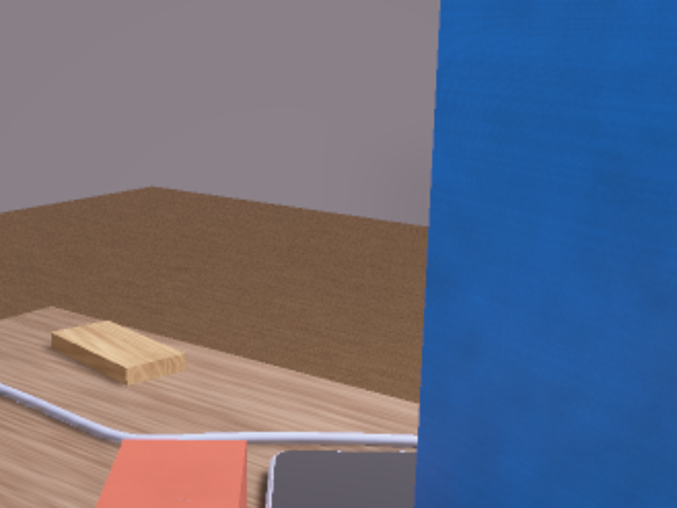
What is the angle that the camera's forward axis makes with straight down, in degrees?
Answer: 77
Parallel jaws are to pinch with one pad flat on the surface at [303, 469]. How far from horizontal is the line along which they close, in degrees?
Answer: 90
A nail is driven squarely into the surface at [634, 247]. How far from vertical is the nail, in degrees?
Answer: 90
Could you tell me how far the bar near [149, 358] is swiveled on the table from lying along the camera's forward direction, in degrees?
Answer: 44
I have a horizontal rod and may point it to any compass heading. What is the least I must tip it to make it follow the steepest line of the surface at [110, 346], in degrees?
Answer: 1
